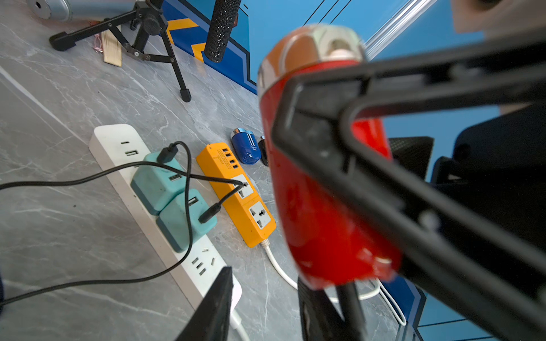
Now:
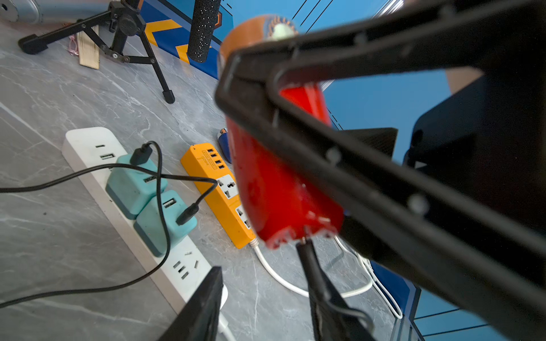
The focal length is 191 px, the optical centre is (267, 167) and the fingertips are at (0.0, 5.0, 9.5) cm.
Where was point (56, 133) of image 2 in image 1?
[83, 128]
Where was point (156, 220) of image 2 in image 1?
[181, 218]
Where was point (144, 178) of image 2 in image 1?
[170, 176]
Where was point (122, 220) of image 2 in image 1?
[145, 215]
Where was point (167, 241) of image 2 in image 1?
[190, 238]
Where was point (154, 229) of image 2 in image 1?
[177, 225]
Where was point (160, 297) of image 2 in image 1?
[178, 291]
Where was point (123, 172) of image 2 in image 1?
[150, 170]
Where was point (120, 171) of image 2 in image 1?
[147, 168]
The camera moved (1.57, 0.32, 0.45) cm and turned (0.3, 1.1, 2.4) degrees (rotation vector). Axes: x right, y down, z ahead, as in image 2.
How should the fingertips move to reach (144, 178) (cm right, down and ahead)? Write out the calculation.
In image 1: (170, 176)
Lens distortion: small
Without the rotation = (170, 176) rotated by (-0.3, -1.1, -2.4) degrees = (166, 181)
Shift in x = 166 - 144 = 22 px
Pixels from centre = 166 - 267 = -101 px
Depth = (focal length × move right - pixels from centre × move ahead) / shift = (191 × 1.57 - (-101) × 0.45) / 22 = (299.87 - (-45.45)) / 22 = 345.32 / 22 = 15.7 cm
Right of the camera ≈ -10.0 cm
Down from the camera ≈ 0.8 cm
From the fingertips = (right, down, depth) - fingertips = (-10.0, 0.8, 15.7) - (0.0, 5.0, 9.5) = (-10.0, -4.2, 6.2) cm
Would the fingertips close on that exact spot? no
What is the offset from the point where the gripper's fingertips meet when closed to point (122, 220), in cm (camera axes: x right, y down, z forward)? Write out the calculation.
In image 1: (145, 215)
Lens distortion: small
Without the rotation = (145, 215) rotated by (-0.3, -1.1, -2.4) degrees = (142, 222)
Shift in x = 142 - 122 = 20 px
Pixels from centre = 142 - 267 = -125 px
Depth = (focal length × move right - pixels from centre × move ahead) / shift = (191 × 1.57 - (-125) × 0.45) / 20 = (299.87 - (-56.25)) / 20 = 356.12 / 20 = 17.8 cm
Right of the camera ≈ -13.4 cm
Down from the camera ≈ 4.6 cm
From the fingertips = (right, down, depth) - fingertips = (-13.4, 4.6, 17.8) - (0.0, 5.0, 9.5) = (-13.4, -0.4, 8.3) cm
Would the fingertips close on that exact spot? no
